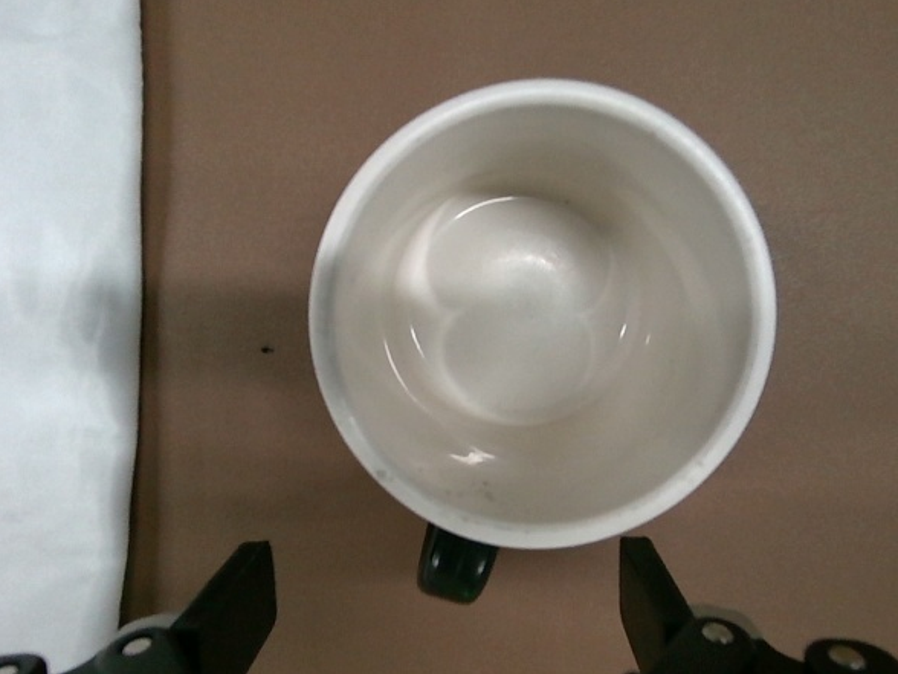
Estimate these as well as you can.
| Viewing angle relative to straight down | 7 degrees |
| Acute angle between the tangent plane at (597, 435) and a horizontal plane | 87 degrees |
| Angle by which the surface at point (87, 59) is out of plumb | 80 degrees |
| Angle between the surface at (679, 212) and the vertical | 3 degrees |
